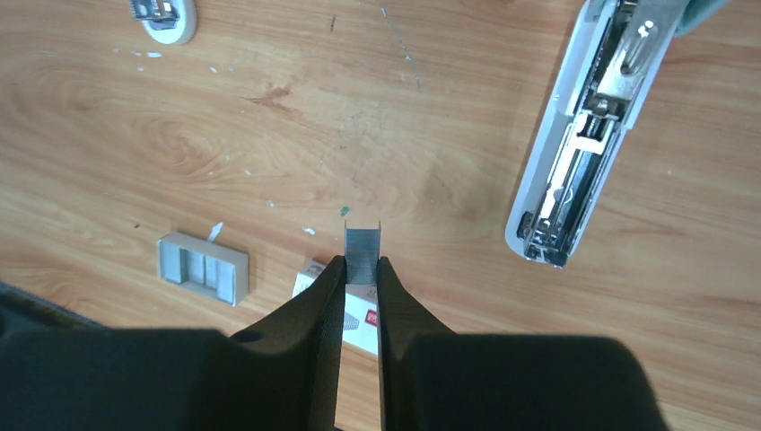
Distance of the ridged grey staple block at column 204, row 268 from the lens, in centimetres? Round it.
Roughly 23 centimetres from the viewpoint.
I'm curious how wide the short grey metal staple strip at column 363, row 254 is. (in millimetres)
12 millimetres
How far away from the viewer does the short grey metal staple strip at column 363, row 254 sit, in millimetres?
About 141 millimetres from the camera.
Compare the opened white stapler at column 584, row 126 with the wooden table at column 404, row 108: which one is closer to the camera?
The opened white stapler is in front.
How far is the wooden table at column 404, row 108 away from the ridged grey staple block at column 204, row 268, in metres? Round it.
approx 0.15 metres
